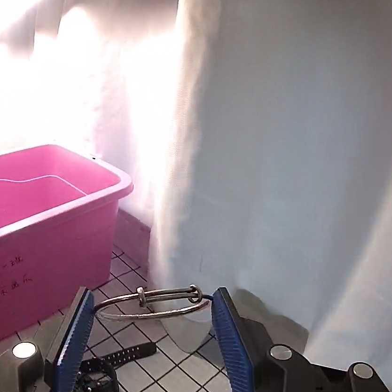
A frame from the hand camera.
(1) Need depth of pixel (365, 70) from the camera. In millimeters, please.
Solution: 221 mm.
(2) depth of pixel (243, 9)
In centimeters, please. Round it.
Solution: 20 cm.
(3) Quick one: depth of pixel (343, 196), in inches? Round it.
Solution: 11 in.
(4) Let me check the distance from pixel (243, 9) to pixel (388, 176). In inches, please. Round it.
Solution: 7 in.
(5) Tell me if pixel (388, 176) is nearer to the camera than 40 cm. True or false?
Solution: True.
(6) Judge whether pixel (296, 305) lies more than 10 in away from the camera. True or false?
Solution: True.
